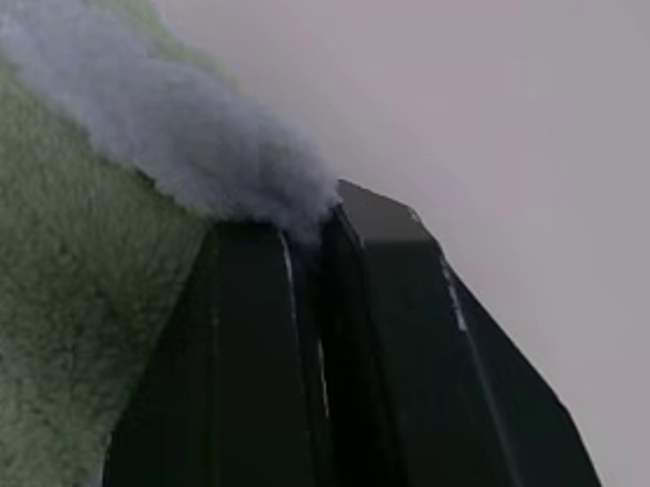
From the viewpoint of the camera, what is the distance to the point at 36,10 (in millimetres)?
97

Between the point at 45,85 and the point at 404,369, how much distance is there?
51 mm

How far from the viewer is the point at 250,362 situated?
0.068 metres

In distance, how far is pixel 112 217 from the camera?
0.296 ft

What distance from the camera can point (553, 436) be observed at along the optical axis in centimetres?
6.8

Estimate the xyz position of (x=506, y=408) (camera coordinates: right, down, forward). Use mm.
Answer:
(13, 12, 68)

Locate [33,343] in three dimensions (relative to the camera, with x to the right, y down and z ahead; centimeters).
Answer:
(-2.8, 1.0, 8.7)

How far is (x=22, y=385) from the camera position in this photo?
0.086m

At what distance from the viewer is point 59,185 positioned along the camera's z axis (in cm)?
9.1

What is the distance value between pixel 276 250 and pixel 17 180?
0.102 feet

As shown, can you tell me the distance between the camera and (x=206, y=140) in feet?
0.288

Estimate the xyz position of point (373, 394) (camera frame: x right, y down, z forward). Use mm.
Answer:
(3, 11, 68)

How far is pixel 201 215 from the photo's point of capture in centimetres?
8.6

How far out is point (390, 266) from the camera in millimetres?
75

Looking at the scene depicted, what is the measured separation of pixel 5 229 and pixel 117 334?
16 mm
